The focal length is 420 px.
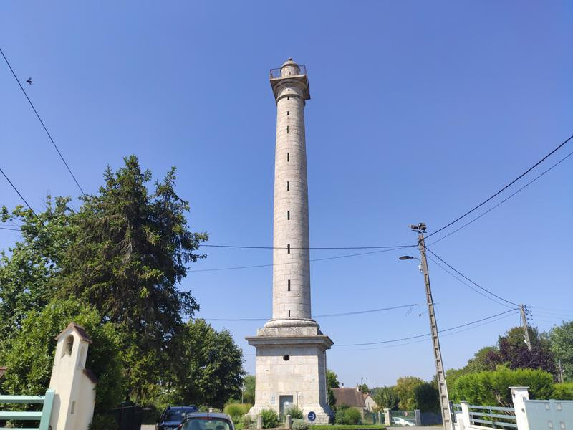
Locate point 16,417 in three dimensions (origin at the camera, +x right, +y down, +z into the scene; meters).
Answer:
(-6.00, 4.49, 9.28)

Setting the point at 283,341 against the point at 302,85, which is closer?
the point at 283,341

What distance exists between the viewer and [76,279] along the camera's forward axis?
19.8 m

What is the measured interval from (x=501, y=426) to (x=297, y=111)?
73.0ft

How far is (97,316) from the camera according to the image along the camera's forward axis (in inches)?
521

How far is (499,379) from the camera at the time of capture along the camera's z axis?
21.7m

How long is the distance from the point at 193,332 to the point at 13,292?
432 inches

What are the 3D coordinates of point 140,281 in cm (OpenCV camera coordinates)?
(-702, 319, 2014)

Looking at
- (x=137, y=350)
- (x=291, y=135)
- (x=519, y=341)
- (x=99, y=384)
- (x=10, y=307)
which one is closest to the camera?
(x=99, y=384)

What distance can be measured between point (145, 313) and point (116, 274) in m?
2.32

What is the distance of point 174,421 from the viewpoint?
1673 cm

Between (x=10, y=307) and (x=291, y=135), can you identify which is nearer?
(x=10, y=307)

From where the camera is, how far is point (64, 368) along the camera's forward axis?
1031cm

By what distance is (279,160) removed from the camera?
93.0 feet

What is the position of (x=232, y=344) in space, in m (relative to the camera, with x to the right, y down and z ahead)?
(-6.03, 14.43, 46.66)

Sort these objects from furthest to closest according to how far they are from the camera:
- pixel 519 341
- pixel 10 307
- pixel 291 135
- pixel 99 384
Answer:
pixel 519 341 → pixel 291 135 → pixel 10 307 → pixel 99 384

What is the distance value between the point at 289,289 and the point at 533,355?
28.5m

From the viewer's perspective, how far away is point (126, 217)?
20.9 meters

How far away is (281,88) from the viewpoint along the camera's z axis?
31.0m

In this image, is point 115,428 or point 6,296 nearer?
point 115,428

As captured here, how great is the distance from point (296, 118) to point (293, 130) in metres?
1.11

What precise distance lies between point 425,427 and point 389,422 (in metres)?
5.19

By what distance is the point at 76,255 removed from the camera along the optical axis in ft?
68.6
